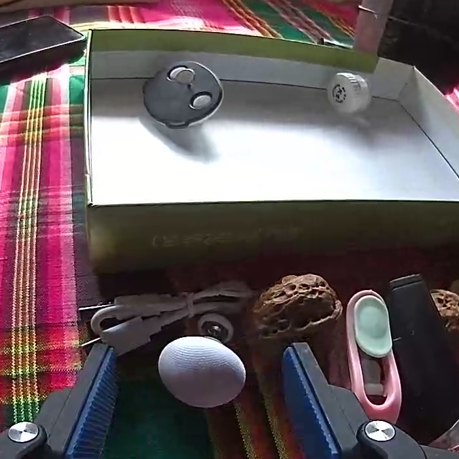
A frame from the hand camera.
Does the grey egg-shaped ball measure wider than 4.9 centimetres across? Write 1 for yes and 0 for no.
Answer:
0
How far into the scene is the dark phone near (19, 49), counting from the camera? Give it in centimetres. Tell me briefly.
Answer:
23.1 centimetres from the camera.
